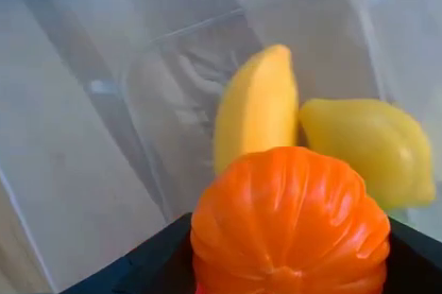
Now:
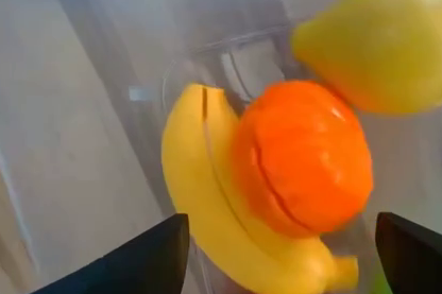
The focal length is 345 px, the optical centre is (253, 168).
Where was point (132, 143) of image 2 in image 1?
[114, 136]
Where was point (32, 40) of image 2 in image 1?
[8, 54]
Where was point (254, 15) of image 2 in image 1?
[208, 2]
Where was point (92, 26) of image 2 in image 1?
[63, 33]
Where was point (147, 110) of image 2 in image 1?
[124, 103]
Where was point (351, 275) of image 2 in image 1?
hidden
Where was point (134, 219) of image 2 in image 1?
[126, 206]
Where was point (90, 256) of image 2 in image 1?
[90, 249]
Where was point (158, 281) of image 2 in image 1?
on the gripper
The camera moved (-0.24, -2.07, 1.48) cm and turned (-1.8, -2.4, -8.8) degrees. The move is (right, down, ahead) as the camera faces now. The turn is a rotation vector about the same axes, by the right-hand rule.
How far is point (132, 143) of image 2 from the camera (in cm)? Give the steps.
Match in image 1: (114, 136)
Lens distortion: small
Without the rotation = (114, 136) rotated by (1.8, 2.4, 8.8) degrees = (137, 106)
Shift in y = 106 - 143 = -37 px
Pixels from centre = 106 - 168 = -62 px
Depth = (focal length * move down - pixels from centre * move ahead) / shift = (345 * (-2.07) - (-62) * 1.48) / (-37) = (-714.15 - (-91.76)) / (-37) = -622.39 / (-37) = 16.8 cm
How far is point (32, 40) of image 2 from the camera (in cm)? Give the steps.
Match in image 1: (8, 54)
Lens distortion: small
Without the rotation = (8, 54) rotated by (1.8, 2.4, 8.8) degrees = (47, 10)
Shift in y = 10 - 40 = -30 px
Pixels from centre = 10 - 168 = -158 px
Depth = (focal length * move down - pixels from centre * move ahead) / shift = (345 * (-2.07) - (-158) * 1.48) / (-30) = (-714.15 - (-233.84)) / (-30) = -480.31 / (-30) = 16.0 cm
